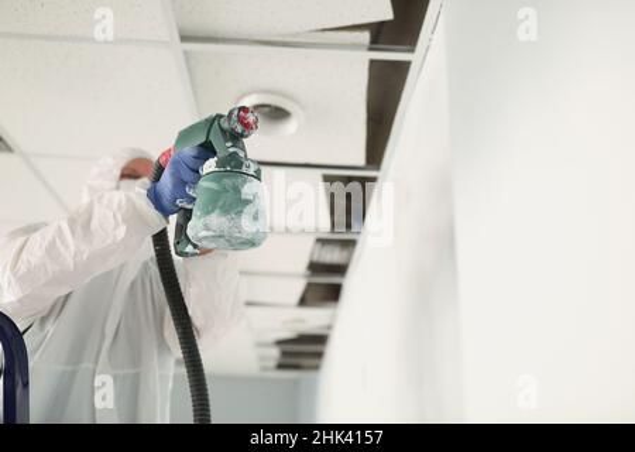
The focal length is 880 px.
1. Quick one: is the suspended ceiling tile at pixel (304, 88) under 0.26m wide? Answer in JSON.
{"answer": false}
2. Which one is more in the foreground, the paint spray gun or the suspended ceiling tile at pixel (304, 88)? Answer in JSON.
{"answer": "paint spray gun"}
